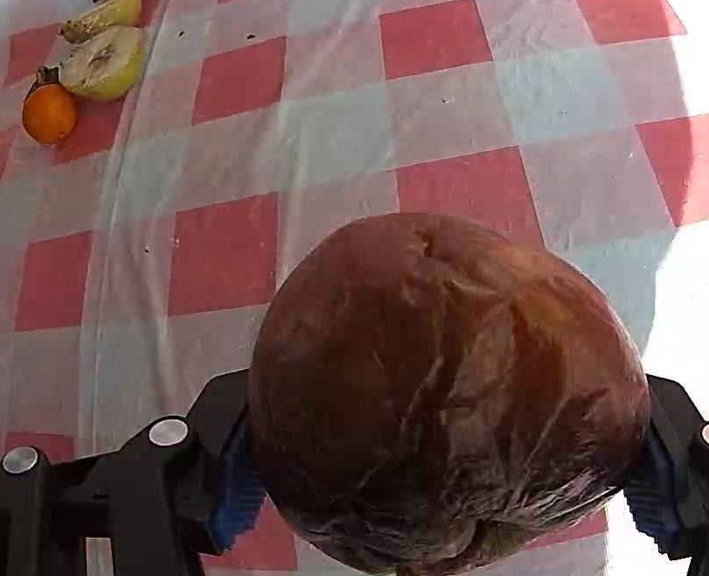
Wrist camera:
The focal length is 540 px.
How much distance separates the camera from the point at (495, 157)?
around 22.7 cm
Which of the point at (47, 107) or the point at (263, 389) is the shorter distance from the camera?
the point at (263, 389)
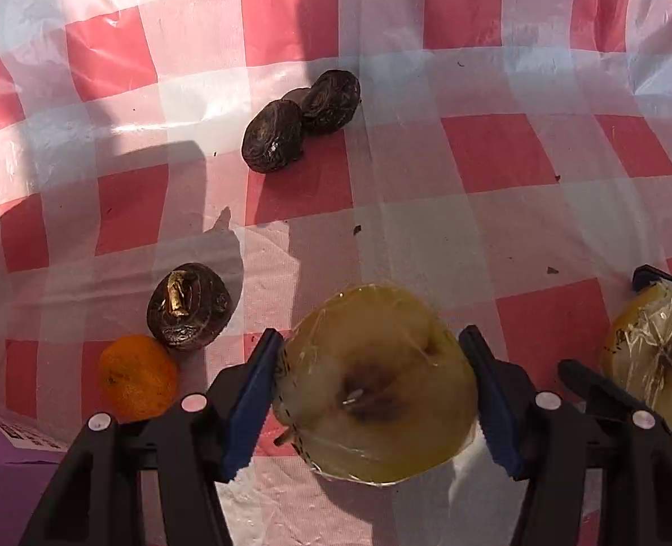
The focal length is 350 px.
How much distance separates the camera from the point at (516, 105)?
around 17.6 cm
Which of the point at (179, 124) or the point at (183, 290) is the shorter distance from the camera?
the point at (183, 290)
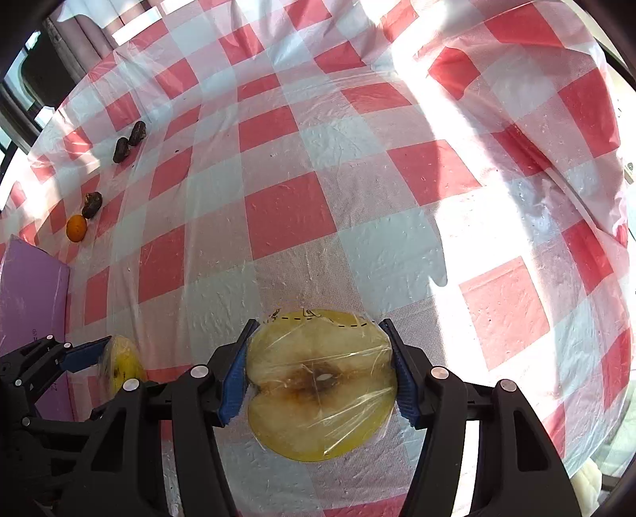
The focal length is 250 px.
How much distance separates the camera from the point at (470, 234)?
around 13.3 cm
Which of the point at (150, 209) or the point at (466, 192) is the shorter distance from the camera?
the point at (466, 192)
